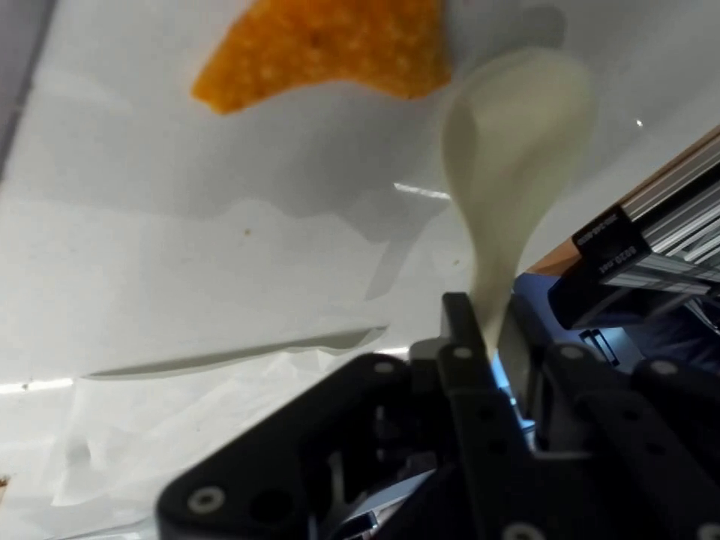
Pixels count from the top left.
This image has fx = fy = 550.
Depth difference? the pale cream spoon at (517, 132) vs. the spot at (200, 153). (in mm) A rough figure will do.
29 mm

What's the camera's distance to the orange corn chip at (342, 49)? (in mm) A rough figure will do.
100 mm

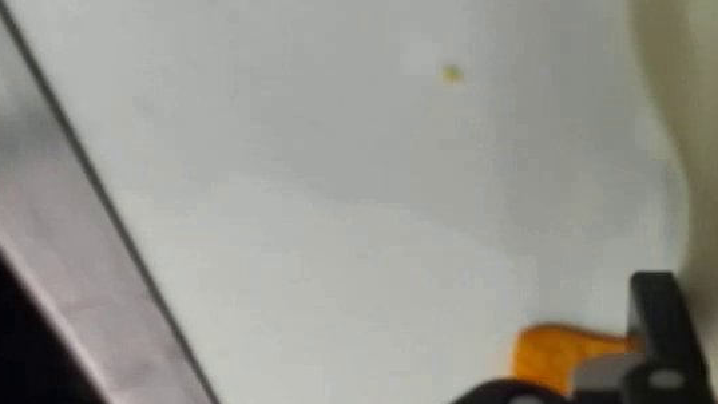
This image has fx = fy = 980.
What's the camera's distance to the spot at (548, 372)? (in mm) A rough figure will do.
199 mm

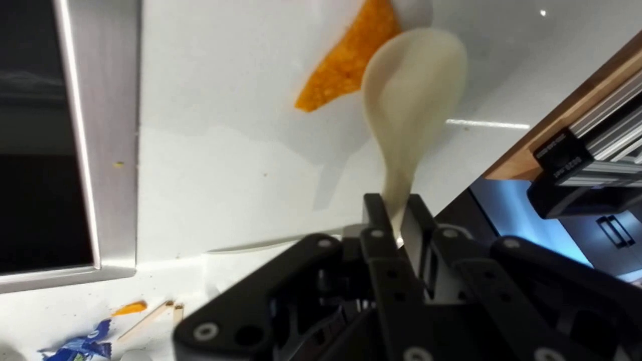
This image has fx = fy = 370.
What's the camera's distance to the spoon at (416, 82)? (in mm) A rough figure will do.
137 mm

